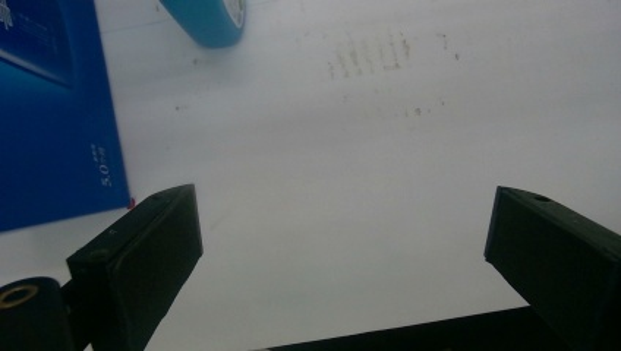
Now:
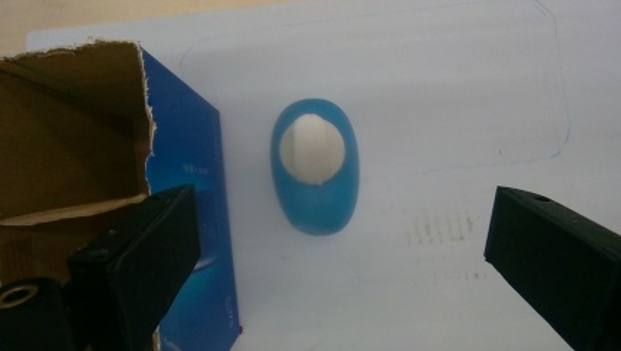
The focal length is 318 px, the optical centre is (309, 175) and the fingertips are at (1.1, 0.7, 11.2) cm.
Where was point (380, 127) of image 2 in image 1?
out of view
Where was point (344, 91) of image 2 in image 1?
out of view
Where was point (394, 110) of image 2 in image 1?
out of view
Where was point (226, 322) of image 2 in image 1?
[95, 177]
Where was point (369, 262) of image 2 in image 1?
[286, 105]
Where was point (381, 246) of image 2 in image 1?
[298, 83]
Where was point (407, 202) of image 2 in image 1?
[328, 27]
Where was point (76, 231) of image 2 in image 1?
out of view
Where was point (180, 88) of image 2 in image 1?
out of view
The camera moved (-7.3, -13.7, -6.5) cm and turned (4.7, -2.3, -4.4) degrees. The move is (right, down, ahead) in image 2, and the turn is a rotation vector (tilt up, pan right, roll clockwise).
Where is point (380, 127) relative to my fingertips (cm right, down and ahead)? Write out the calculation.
Same point in image 1: out of view, so can't triangulate
Depth ≈ 35.4 cm
Right of the camera = (x − centre x) × depth ÷ focal length = (380 − 309) × 35.4 ÷ 318 = 7.9 cm
Down from the camera = (y − centre y) × depth ÷ focal length = (127 − 175) × 35.4 ÷ 318 = -5.3 cm
From the fingertips = (right, down, depth) − fingertips = (7.9, -5.3, 35.4) − (1.1, 0.7, 11.2) = (6.8, -6.0, 24.2) cm
Between the fingers? no
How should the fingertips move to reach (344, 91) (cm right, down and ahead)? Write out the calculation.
Same point in image 1: out of view, so can't triangulate
Depth ≈ 35.4 cm
Right of the camera = (x − centre x) × depth ÷ focal length = (344 − 309) × 35.4 ÷ 318 = 3.9 cm
Down from the camera = (y − centre y) × depth ÷ focal length = (91 − 175) × 35.4 ÷ 318 = -9.4 cm
From the fingertips = (right, down, depth) − fingertips = (3.9, -9.4, 35.4) − (1.1, 0.7, 11.2) = (2.8, -10.1, 24.2) cm
Between the fingers? no
